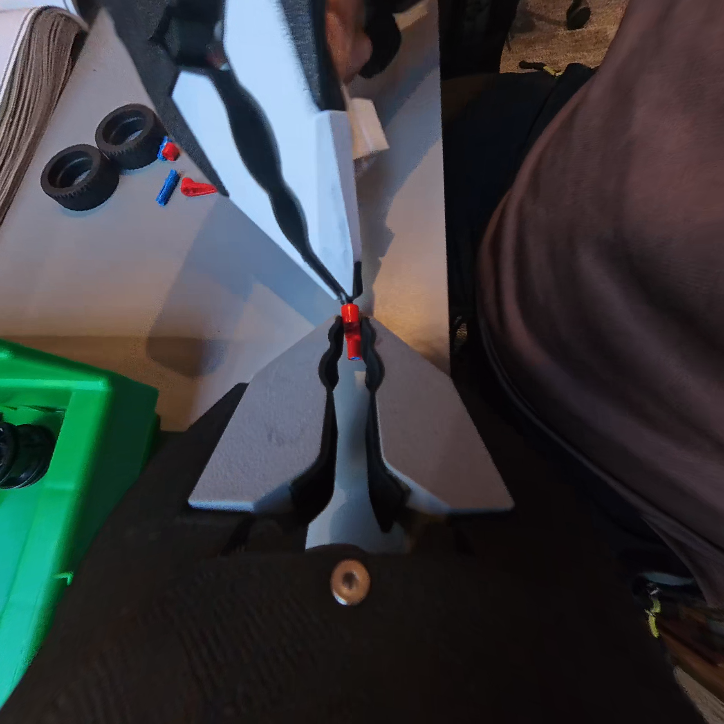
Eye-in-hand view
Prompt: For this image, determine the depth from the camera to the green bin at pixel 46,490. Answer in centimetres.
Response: 10.6 centimetres.

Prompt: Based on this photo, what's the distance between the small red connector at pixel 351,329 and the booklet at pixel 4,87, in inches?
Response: 12.0 inches.

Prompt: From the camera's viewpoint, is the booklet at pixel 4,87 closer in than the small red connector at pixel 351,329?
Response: No.

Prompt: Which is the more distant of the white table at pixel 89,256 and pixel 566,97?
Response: Pixel 566,97.

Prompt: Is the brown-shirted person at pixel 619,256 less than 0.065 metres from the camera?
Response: No.

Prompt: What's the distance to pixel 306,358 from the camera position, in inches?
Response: 4.1 inches.

